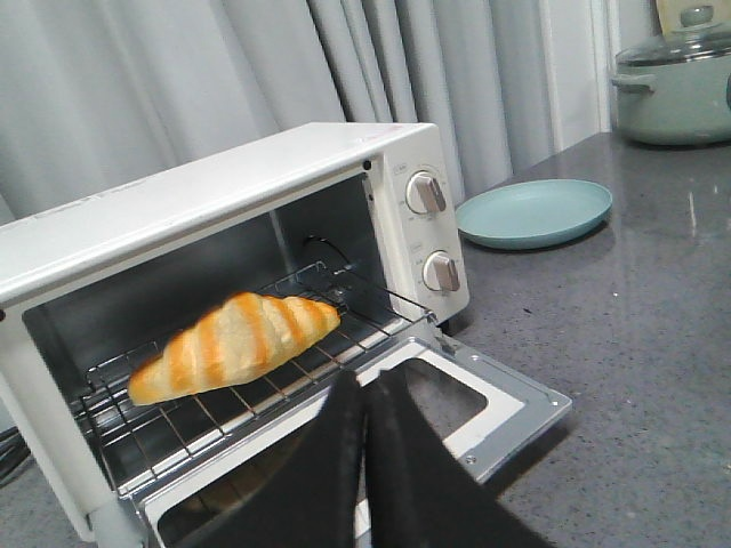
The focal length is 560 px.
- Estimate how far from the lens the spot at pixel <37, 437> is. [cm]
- The camera is 32.0 cm from the spot at pixel <37, 437>.
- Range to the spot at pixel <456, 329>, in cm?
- Roughly 55.1 cm.
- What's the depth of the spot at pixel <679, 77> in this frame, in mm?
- Around 817 mm.
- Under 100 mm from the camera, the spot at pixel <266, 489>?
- yep
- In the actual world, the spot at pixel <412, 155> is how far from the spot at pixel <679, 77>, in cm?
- Just about 58.4 cm.
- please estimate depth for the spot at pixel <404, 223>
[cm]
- 45.9 cm from the camera.
